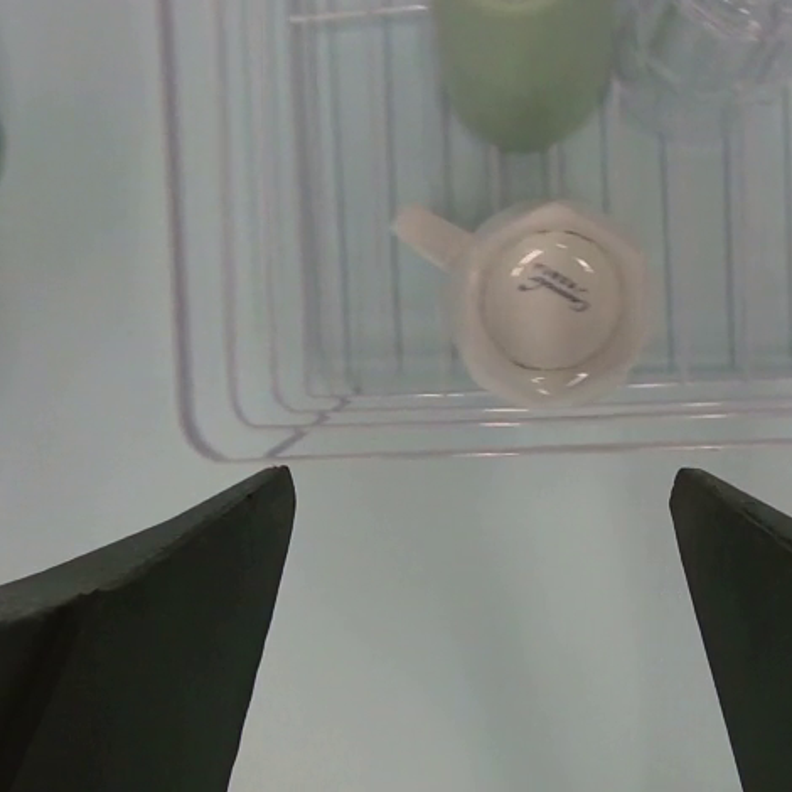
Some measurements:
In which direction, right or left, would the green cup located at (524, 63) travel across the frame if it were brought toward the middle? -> left
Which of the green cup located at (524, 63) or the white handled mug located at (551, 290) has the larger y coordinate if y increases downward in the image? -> the white handled mug
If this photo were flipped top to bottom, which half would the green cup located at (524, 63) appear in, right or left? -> right
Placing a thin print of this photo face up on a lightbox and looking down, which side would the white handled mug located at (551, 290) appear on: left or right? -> right
